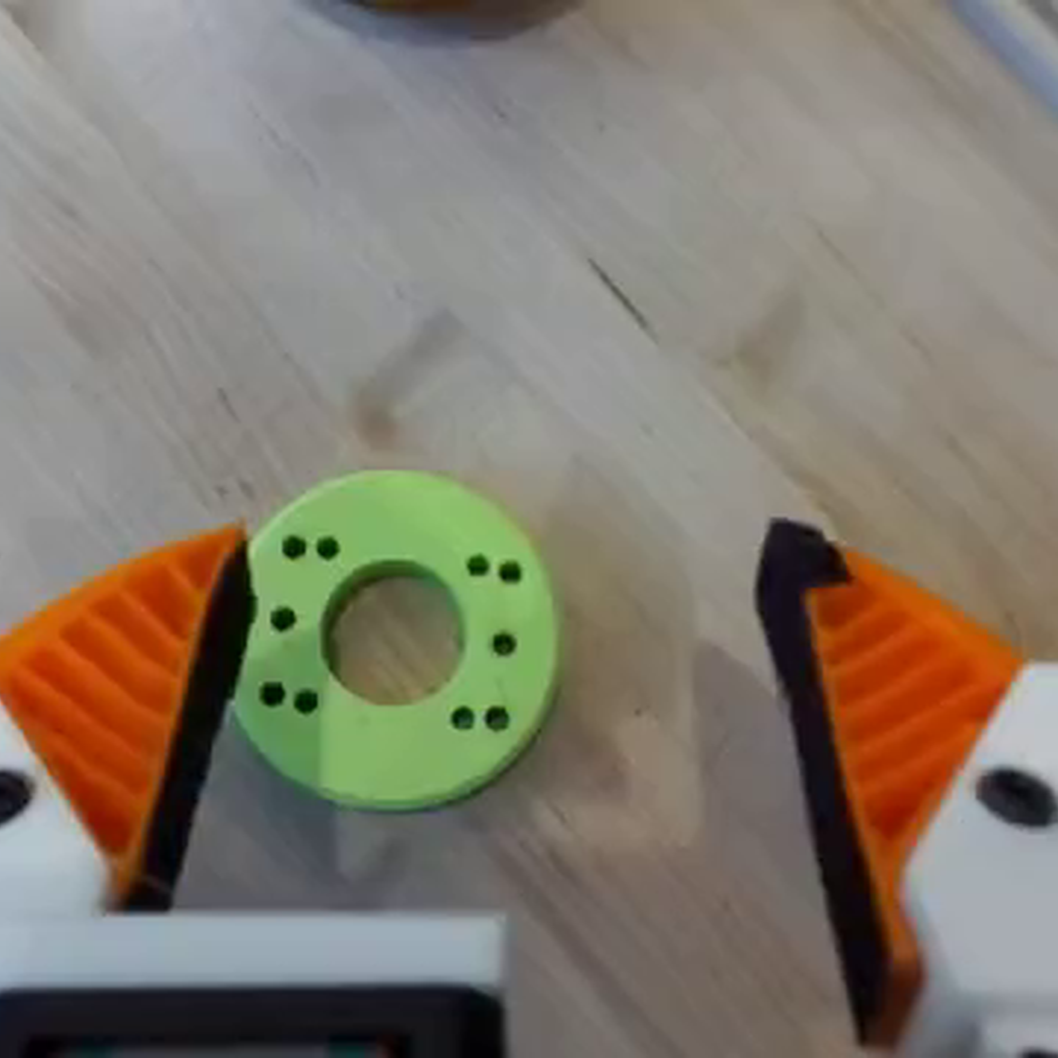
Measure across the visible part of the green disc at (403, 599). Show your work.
Physical size ≈ 8.7 cm
Endpoints: (384, 806), (416, 475)
Size in pixels = √((416 - 384)² + (806 - 475)²) = 333 px
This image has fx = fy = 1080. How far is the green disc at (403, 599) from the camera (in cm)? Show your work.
Distance from the camera = focal length · physical size / size in pixels = 1080 · 8.7 / 333 = 28.2 cm
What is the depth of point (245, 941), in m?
0.11
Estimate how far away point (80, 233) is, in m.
0.32
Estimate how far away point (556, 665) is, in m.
0.28
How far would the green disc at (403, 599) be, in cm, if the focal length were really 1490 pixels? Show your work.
Distance from the camera = focal length · physical size / size in pixels = 1490 · 8.7 / 333 = 38.9 cm
